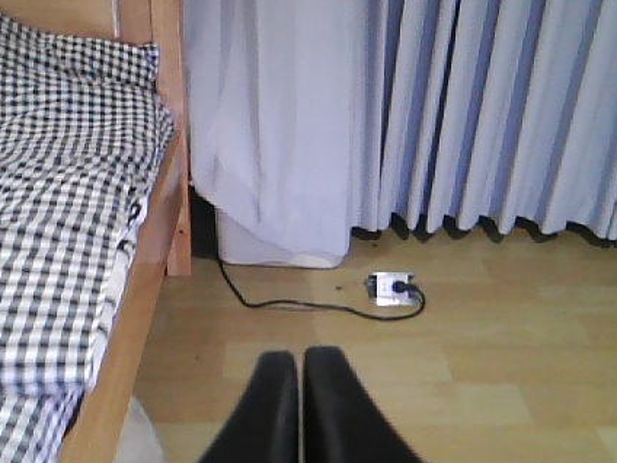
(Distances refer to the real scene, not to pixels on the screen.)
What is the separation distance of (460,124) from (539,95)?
0.21m

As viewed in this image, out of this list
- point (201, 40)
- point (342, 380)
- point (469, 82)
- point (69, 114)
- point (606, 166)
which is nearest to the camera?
point (342, 380)

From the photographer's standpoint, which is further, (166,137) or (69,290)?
(166,137)

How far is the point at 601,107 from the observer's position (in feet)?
6.25

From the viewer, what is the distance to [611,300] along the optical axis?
1.85 meters

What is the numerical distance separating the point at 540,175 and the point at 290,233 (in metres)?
0.74

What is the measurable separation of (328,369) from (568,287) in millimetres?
1908

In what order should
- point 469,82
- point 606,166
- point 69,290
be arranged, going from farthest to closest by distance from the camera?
point 606,166 → point 469,82 → point 69,290

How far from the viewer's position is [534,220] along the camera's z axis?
82.68 inches

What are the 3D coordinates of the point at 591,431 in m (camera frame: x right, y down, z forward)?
(0.549, 0.389, 1.433)

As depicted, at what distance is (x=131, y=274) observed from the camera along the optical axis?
1072mm

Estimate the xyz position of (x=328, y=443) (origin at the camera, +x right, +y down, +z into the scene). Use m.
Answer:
(0.002, 0.027, 0.091)

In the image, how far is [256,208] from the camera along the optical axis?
5.781ft

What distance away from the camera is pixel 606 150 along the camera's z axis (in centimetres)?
197.5

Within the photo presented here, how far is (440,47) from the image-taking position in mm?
1786

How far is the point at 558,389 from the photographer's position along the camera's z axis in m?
1.54

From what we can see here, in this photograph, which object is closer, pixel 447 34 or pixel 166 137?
pixel 166 137

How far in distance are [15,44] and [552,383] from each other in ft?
4.31

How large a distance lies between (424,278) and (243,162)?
0.57 m

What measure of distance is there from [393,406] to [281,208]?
1.838 ft

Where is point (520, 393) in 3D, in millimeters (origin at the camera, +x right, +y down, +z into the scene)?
(439, 337, 1520)

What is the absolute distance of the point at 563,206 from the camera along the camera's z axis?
204.2cm

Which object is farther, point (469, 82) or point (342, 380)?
point (469, 82)
